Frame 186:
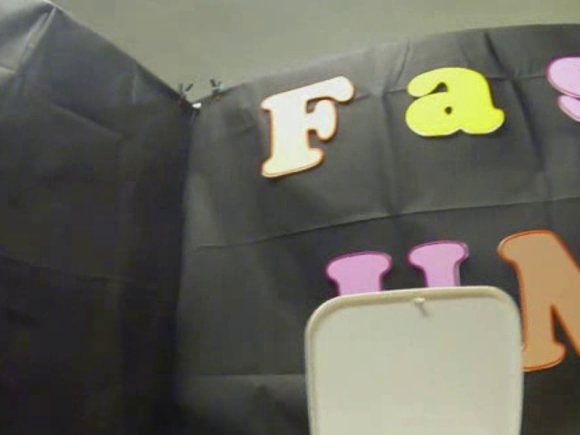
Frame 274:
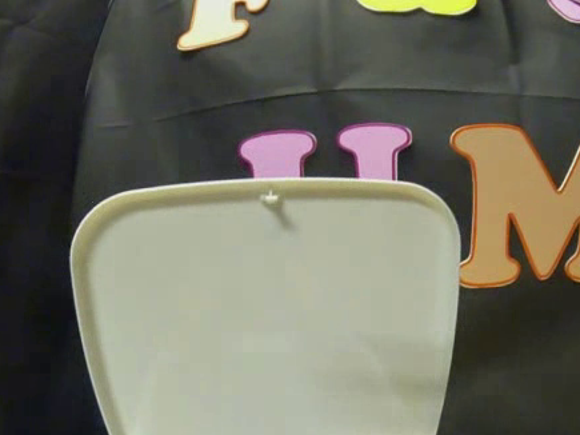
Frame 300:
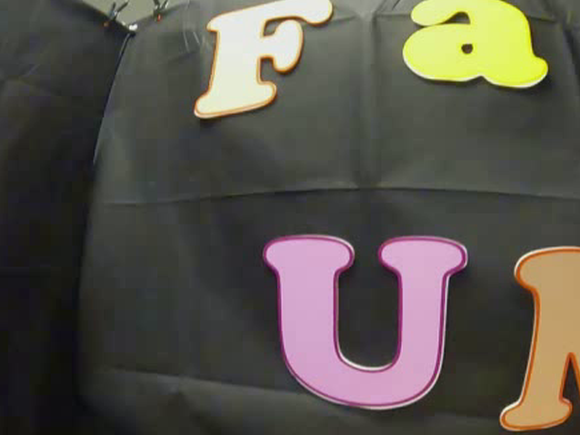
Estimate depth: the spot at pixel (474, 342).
Somewhere near 20.4 inches.
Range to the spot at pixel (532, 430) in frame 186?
The camera is 24.5 inches from the spot at pixel (532, 430) in frame 186.
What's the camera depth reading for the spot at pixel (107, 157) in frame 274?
Roughly 34.9 inches from the viewpoint.
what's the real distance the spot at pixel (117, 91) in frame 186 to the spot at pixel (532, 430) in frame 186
48.2 inches or so.
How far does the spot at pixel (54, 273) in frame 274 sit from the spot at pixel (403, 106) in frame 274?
~29.3 inches
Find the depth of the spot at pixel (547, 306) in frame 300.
Looks like 18.5 inches.
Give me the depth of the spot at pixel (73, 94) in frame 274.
32.8 inches.
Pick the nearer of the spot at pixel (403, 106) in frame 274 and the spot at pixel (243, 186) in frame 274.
It looks like the spot at pixel (243, 186) in frame 274 is nearer.
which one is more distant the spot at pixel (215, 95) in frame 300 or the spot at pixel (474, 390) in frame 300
Looks like the spot at pixel (215, 95) in frame 300.
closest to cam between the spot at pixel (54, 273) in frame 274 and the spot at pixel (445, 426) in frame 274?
The spot at pixel (445, 426) in frame 274 is nearer.
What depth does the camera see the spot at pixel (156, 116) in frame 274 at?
Looks like 33.9 inches.
